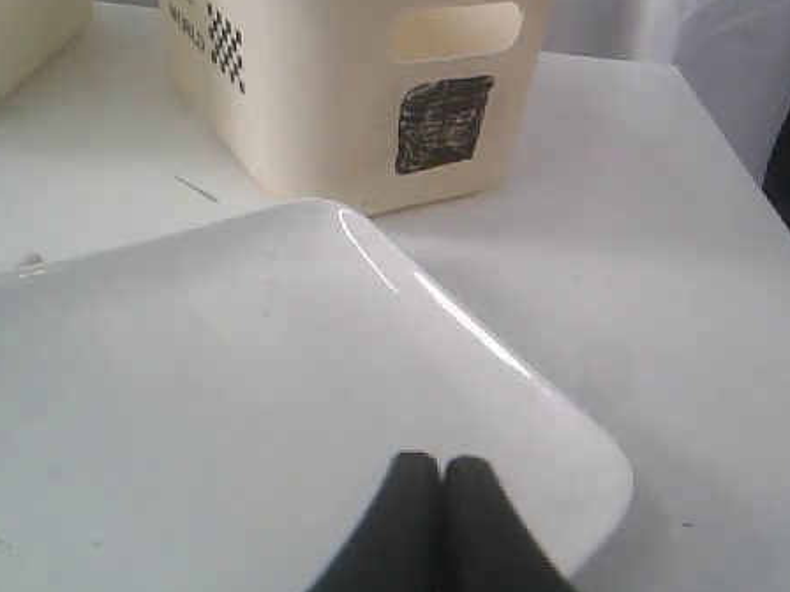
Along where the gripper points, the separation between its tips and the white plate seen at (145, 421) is 0.204 metres.
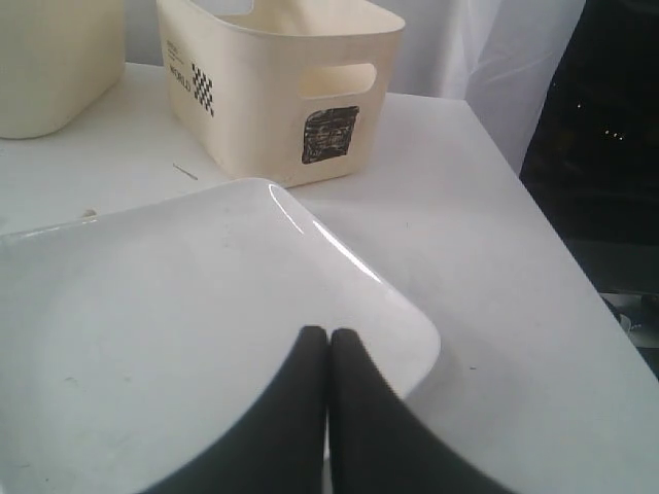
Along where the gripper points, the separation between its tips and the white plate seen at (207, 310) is 0.207 metres.
